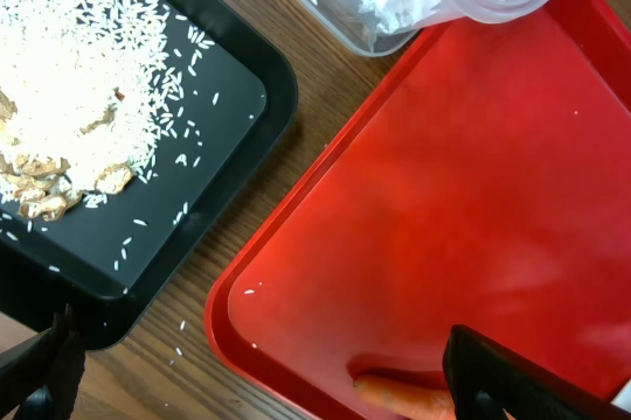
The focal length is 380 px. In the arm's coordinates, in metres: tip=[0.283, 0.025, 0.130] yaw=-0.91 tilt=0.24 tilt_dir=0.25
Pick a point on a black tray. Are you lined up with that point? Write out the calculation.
Black tray: pixel (241, 130)
Going straight down, the gripper lands at: (240, 212)
Gap right in the image ≈ 0.000 m
Gap up in the image ≈ 0.049 m
Image right, in the arm's axes = (cos(yaw), sin(yaw)) = (cos(-0.91), sin(-0.91)) = (0.614, -0.790)
Image up, in the arm's axes = (-sin(yaw), cos(yaw)) = (0.790, 0.614)
Move = gap right * image right + gap up * image up = 0.000 * (0.614, -0.790) + 0.049 * (0.790, 0.614) = (0.039, 0.030) m
New position = tip + move = (0.283, 0.025) + (0.039, 0.030) = (0.322, 0.055) m
Length of the move = sqrt(0.039^2 + 0.030^2) = 0.049 m
Lined up (within 0.02 m)? 0.049 >= 0.02, so no
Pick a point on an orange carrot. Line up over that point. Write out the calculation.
Orange carrot: pixel (403, 400)
Going straight down, the gripper lands at: (240, 212)
Gap right in the image ≈ 0.112 m
Gap up in the image ≈ -0.134 m
Image right, in the arm's axes = (cos(yaw), sin(yaw)) = (cos(-0.91), sin(-0.91)) = (0.614, -0.790)
Image up, in the arm's axes = (-sin(yaw), cos(yaw)) = (0.790, 0.614)
Move = gap right * image right + gap up * image up = 0.112 * (0.614, -0.790) + (-0.134) * (0.790, 0.614) = (-0.037, -0.171) m
New position = tip + move = (0.283, 0.025) + (-0.037, -0.171) = (0.246, -0.146) m
Length of the move = sqrt((-0.037)^2 + (-0.171)^2) = 0.175 m
Already lined up (within 0.02 m)? 0.175 >= 0.02, so no
